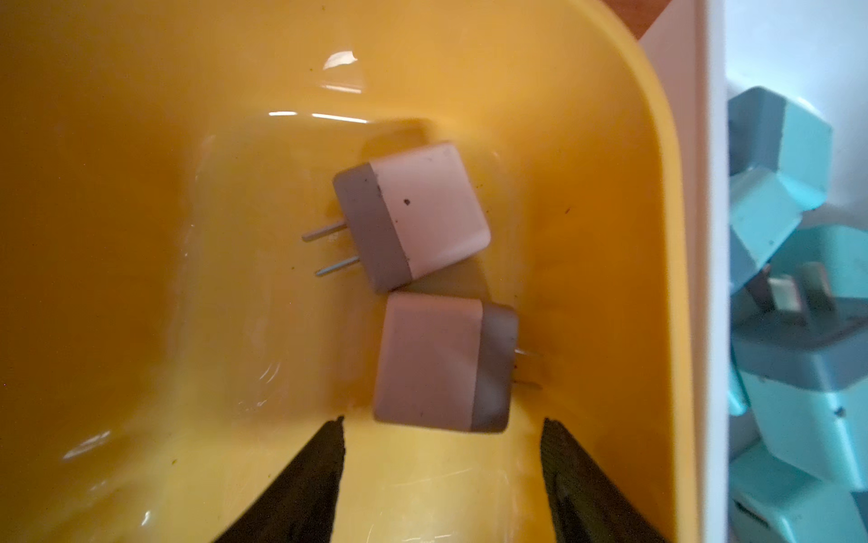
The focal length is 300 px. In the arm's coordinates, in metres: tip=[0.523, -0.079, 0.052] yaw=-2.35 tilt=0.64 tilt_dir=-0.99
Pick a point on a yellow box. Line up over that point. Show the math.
Yellow box: at (611, 140)
Where the gripper would land: (438, 434)
Gap right in the image: about 0.047 m
Gap up in the image: about 0.082 m
Image right, in the arm's axes = (cos(yaw), sin(yaw)) = (cos(-2.35), sin(-2.35)) = (-0.703, -0.711)
Image up, in the arm's axes = (-sin(yaw), cos(yaw)) = (0.711, -0.703)
Move = gap right * image right + gap up * image up = 0.047 * (-0.703, -0.711) + 0.082 * (0.711, -0.703) = (0.025, -0.091) m
New position = tip + move = (0.523, -0.079) + (0.025, -0.091) = (0.548, -0.170) m
Length of the move = sqrt(0.025^2 + (-0.091)^2) = 0.094 m
Lined up already (within 0.02 m)? 0.094 >= 0.02, so no
